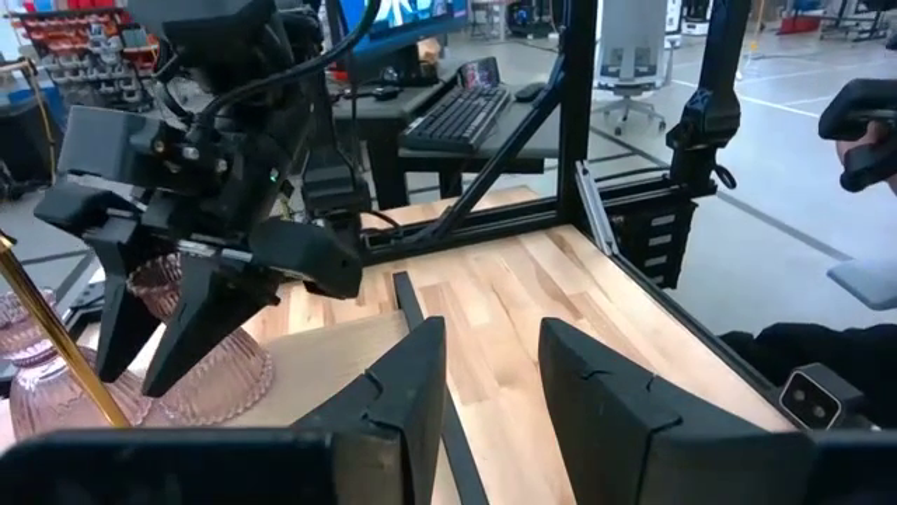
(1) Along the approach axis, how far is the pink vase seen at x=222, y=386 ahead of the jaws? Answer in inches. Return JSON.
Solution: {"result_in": 6.1}
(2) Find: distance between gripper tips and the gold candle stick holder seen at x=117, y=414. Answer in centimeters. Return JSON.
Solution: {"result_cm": 26.7}
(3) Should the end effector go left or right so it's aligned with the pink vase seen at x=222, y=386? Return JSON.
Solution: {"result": "left"}
